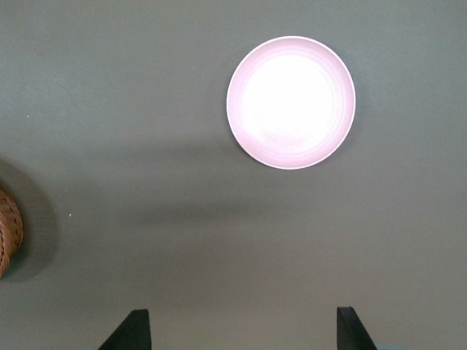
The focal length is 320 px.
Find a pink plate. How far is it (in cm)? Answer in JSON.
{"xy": [290, 100], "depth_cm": 49.6}
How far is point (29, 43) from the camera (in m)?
0.49
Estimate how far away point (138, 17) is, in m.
0.48
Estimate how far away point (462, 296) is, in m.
0.59
